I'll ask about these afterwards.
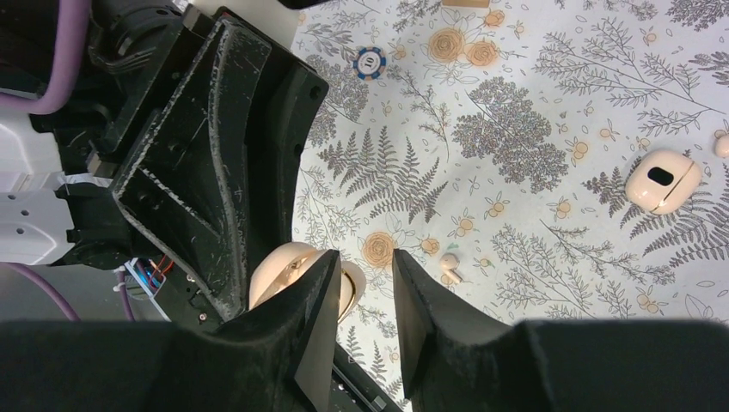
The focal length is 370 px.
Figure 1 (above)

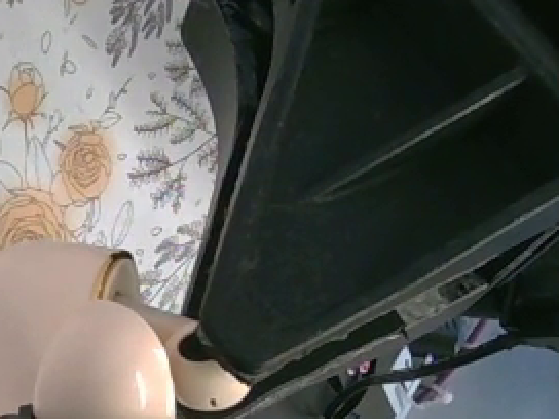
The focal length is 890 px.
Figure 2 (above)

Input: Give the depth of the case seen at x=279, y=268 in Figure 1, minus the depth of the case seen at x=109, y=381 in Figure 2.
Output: 2.8 centimeters
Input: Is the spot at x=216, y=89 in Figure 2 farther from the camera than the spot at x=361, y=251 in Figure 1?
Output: Nope
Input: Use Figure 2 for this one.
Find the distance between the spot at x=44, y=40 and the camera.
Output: 32.6 centimeters
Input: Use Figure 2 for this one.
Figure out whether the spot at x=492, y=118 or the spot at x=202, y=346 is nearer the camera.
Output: The spot at x=202, y=346
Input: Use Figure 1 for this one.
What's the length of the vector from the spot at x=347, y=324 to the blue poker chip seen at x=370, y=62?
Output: 30.6 centimeters
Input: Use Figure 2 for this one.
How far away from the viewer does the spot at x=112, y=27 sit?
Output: 35.4 centimeters
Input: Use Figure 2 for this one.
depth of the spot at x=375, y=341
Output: 17.8 centimeters
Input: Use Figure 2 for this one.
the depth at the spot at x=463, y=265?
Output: 16.4 centimeters
